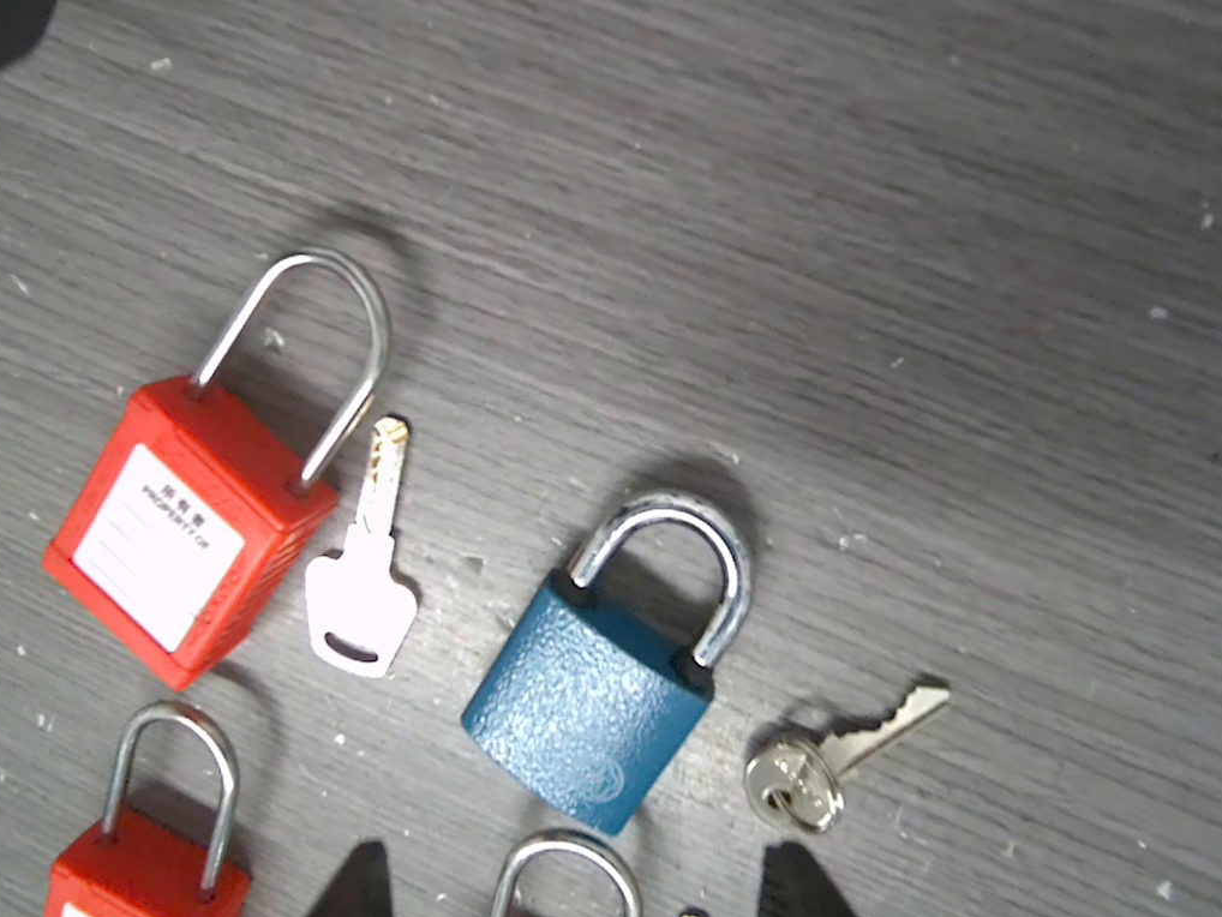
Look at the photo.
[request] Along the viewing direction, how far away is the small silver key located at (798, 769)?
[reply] about 15.3 centimeters
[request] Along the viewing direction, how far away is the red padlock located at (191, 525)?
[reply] about 15.3 centimeters
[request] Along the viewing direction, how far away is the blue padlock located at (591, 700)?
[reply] about 14.8 centimeters
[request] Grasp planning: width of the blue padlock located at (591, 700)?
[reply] about 3.6 centimeters
